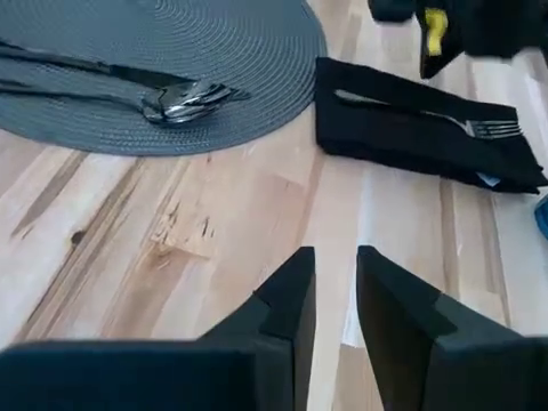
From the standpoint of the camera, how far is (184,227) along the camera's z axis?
243 millimetres

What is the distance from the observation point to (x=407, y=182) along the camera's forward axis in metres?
0.319

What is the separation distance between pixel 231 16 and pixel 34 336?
0.334 m

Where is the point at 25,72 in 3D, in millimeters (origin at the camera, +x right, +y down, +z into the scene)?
(-179, -96, 279)

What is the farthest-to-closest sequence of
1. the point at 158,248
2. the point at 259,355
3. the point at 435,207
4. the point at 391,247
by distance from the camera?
1. the point at 435,207
2. the point at 391,247
3. the point at 158,248
4. the point at 259,355

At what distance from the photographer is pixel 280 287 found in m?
0.078

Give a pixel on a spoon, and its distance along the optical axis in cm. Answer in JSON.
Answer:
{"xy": [182, 104], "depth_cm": 27.7}

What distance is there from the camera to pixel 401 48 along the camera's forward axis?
445 mm

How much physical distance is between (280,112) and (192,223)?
0.134 meters

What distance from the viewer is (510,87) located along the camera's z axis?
0.468 m

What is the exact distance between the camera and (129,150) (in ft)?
0.868

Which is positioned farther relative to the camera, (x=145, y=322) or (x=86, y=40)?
(x=86, y=40)

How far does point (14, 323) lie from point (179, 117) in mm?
162

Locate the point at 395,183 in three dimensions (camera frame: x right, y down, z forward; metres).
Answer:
(0.105, -0.019, 0.314)

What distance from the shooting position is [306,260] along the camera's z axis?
9.4cm

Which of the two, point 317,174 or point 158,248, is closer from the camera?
point 158,248

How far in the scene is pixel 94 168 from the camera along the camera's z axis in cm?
25.1

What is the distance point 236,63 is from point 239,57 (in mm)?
10

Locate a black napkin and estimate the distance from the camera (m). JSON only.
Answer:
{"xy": [393, 131], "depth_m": 0.338}

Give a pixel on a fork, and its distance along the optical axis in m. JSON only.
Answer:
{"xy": [456, 118], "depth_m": 0.375}
